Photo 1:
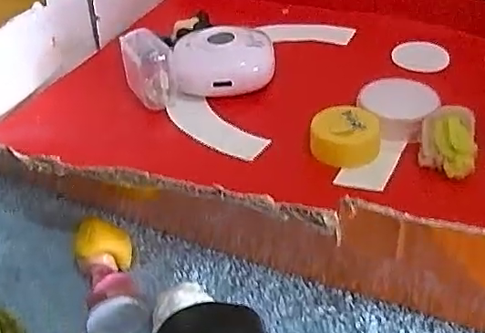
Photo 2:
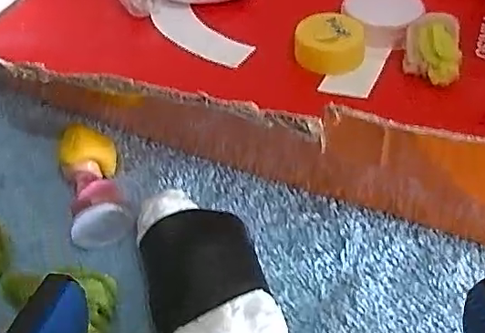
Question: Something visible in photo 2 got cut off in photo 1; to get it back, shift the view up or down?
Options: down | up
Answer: down

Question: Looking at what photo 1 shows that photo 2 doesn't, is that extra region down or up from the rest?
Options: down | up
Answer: up

